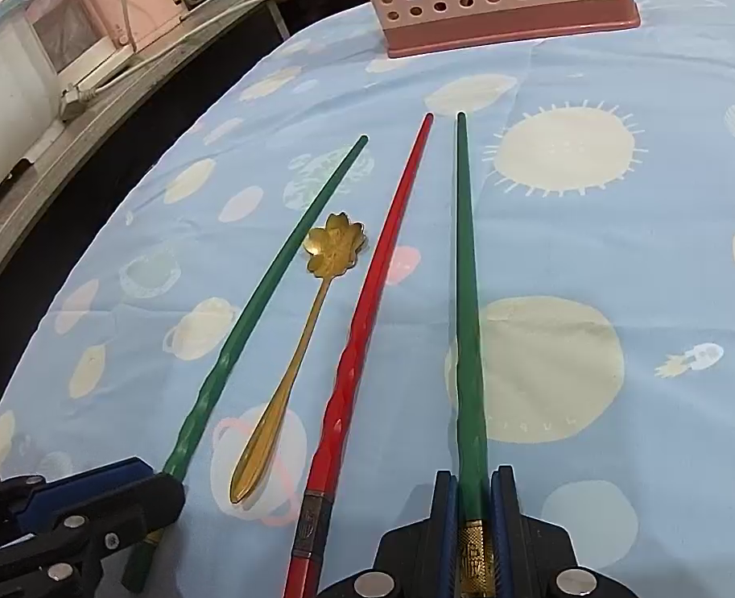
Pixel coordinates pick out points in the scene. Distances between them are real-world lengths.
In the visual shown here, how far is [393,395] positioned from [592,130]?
0.145m

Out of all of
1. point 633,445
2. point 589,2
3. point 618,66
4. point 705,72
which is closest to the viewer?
point 633,445

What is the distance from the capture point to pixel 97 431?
21.0 cm

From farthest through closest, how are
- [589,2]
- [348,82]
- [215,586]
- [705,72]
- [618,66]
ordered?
[348,82] → [589,2] → [618,66] → [705,72] → [215,586]

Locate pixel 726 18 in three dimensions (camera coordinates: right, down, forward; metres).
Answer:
(0.227, -0.207, 0.238)

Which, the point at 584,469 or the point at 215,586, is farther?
the point at 215,586

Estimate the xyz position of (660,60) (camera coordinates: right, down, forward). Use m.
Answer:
(0.150, -0.139, 0.218)

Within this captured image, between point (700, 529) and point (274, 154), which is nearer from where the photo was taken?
point (700, 529)

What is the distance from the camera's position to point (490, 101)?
0.801 ft

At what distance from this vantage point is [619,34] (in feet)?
0.829

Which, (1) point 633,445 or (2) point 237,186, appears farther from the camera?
(2) point 237,186

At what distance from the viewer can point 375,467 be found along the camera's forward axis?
0.138m

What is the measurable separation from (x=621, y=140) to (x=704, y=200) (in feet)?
0.166

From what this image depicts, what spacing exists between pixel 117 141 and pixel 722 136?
2.000 ft

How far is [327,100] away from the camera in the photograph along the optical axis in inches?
13.04

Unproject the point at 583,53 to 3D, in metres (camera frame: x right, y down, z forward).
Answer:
(0.116, -0.148, 0.248)

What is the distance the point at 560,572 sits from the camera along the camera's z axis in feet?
0.229

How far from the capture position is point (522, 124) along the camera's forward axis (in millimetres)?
219

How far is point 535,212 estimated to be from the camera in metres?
0.178

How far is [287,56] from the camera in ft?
1.545

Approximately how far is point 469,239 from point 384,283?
0.115 ft

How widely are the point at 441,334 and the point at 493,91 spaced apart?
0.530 ft

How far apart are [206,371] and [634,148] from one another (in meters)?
0.198
